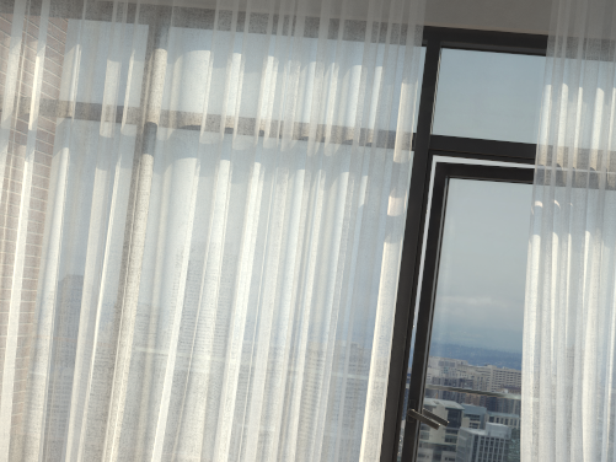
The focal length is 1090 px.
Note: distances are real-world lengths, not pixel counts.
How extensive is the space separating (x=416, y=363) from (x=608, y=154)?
1.18 m

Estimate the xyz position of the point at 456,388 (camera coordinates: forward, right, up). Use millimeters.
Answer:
(4623, 636, -675)

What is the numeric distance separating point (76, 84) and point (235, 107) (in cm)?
65

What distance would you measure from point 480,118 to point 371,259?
0.79m

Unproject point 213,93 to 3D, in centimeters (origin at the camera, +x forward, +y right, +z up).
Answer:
(442, -38, 55)

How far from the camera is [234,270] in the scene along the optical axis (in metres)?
4.33

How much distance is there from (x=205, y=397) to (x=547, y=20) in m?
2.04

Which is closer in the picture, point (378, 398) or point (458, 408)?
point (378, 398)

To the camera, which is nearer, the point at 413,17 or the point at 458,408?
the point at 413,17

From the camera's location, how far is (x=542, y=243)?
13.5 ft

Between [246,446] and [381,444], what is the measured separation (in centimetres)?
57

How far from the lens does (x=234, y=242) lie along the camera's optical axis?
4.34m

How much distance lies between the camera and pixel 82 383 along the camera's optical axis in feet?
14.4

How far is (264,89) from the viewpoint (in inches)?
179

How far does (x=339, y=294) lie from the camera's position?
4.27 metres

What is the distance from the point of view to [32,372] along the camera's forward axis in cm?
457

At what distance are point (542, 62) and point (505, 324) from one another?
1097 millimetres

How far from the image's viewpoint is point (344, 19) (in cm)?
436

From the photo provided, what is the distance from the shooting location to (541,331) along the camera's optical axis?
404cm

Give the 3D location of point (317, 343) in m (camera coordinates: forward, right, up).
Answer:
(4.37, 0.04, -0.45)
